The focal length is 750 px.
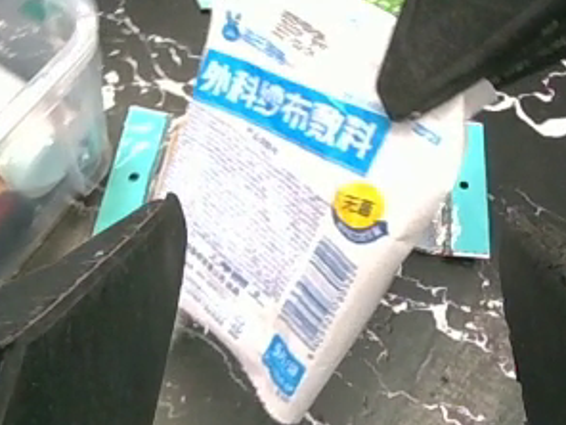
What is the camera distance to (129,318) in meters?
0.119

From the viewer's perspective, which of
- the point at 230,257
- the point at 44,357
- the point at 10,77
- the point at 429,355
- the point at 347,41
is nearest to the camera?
the point at 44,357

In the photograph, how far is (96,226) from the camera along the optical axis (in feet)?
1.217

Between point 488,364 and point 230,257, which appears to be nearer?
point 230,257

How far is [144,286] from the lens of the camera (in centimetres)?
12.7

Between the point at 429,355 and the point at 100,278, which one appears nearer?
the point at 100,278

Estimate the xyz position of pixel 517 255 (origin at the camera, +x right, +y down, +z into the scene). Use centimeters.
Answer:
(4.2, 0.8, 13.3)

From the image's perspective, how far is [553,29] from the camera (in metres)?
0.163

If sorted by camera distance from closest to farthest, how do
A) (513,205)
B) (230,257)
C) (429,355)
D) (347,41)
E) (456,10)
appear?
(456,10)
(347,41)
(230,257)
(429,355)
(513,205)

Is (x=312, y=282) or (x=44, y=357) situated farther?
(x=312, y=282)

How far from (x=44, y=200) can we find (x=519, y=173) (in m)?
0.248

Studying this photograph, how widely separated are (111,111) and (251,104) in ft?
0.655

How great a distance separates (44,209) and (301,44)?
18.7cm

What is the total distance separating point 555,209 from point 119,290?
0.342 m

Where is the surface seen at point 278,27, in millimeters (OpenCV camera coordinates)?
(-1, -52, 209)

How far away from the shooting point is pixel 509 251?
139 mm

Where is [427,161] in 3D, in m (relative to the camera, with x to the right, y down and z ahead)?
(0.036, -0.013, 0.182)

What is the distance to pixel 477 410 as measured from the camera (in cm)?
36.4

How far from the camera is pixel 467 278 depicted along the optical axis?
0.387 meters

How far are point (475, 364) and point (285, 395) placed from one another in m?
0.189

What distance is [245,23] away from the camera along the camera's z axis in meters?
0.216

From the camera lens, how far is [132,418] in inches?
4.85

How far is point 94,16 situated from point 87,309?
19.9 cm
